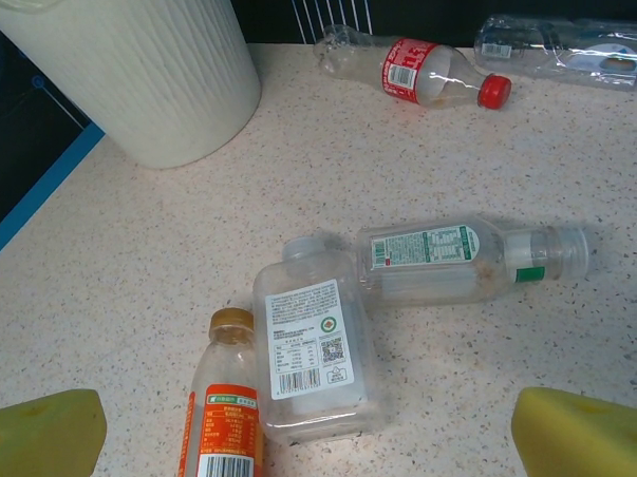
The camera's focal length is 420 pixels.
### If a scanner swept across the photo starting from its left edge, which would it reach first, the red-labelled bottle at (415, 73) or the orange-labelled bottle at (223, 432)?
the orange-labelled bottle

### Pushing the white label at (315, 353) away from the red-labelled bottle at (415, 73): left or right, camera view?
left

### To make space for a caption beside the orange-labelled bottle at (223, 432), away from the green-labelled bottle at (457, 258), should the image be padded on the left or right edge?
left

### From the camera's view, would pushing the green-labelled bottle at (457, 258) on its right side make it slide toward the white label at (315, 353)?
yes

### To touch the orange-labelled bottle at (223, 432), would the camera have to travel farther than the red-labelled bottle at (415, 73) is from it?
no

